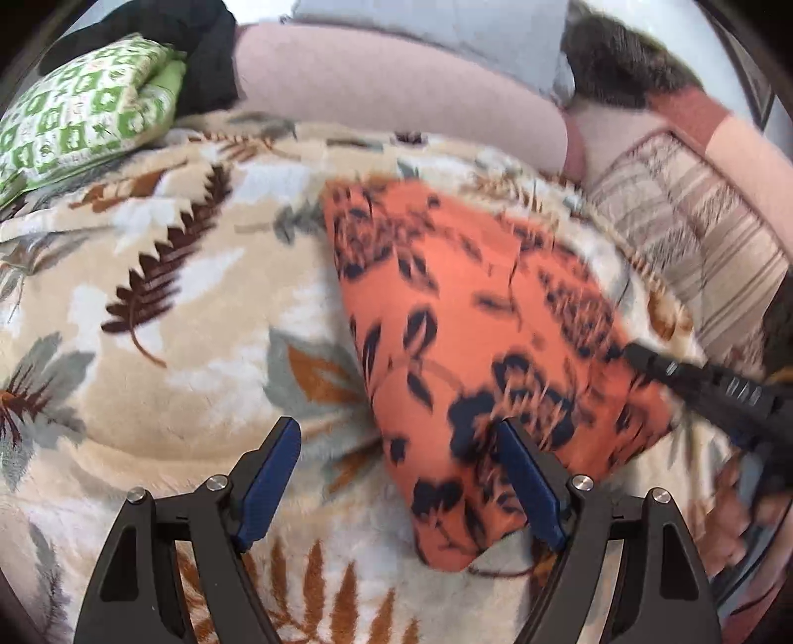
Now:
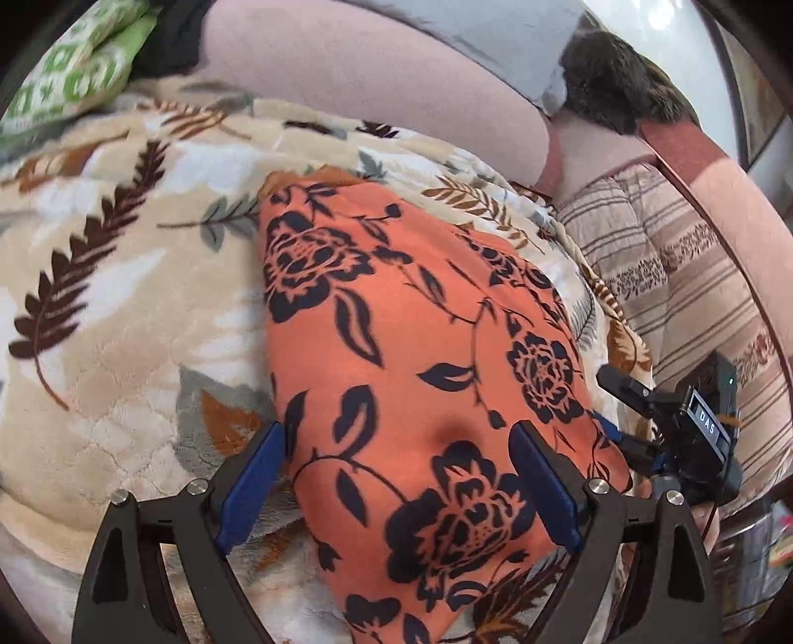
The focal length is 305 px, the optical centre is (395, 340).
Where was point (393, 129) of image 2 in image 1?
[422, 136]
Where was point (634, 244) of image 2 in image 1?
[662, 214]
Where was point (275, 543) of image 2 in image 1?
[350, 465]
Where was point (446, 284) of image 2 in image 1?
[483, 249]
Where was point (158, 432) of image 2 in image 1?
[250, 378]
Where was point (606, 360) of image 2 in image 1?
[646, 328]
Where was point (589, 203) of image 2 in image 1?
[615, 181]
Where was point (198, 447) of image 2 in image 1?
[285, 387]
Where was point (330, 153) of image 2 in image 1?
[371, 164]
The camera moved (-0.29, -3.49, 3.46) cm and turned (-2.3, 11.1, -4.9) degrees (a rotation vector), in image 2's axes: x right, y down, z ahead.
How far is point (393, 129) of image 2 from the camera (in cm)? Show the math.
Match in image 1: (422, 136)
Lens distortion: too large to triangulate
Depth ≈ 34.2 cm
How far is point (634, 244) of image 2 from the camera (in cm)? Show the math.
Match in image 1: (662, 214)
Lens distortion: too large to triangulate
Depth ≈ 42.8 cm
